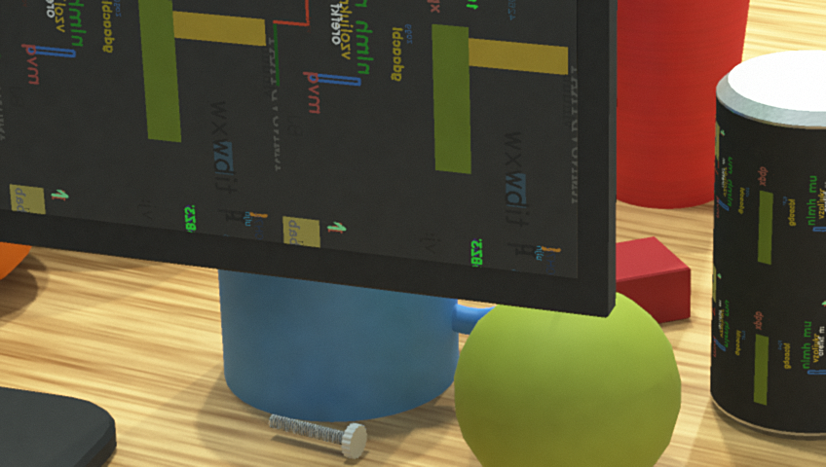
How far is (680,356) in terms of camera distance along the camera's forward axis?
3.167 feet

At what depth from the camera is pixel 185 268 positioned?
105.0 centimetres

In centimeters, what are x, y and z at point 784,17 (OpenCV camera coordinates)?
(18.7, -10.9, 131.4)

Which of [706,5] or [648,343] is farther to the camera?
[706,5]

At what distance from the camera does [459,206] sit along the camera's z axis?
0.743 metres

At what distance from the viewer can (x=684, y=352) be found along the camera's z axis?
3.176ft

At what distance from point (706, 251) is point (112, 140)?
0.348 meters

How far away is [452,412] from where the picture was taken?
929 mm

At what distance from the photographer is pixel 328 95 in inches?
29.28

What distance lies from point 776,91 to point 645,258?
0.460 feet

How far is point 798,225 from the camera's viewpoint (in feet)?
2.845

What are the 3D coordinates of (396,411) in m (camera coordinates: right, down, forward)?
(-0.006, 0.063, 0.929)

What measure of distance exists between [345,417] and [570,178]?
22.3 centimetres

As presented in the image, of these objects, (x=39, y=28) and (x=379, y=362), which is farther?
(x=379, y=362)

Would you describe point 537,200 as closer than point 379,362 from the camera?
Yes

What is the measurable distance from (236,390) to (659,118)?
233 millimetres

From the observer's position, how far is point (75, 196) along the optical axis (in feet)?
2.579
